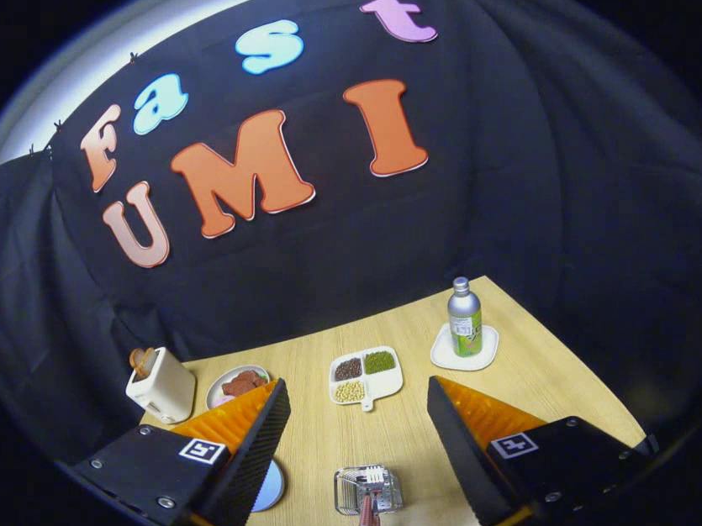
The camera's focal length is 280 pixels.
Of the surface at <350, 454> and the surface at <494, 310>, nearest the camera position is the surface at <350, 454>.
The surface at <541, 255> appears at a camera distance of 69.1 cm.
Looking through the camera, the silver bottle at <465, 317> is about 39.8 cm away.
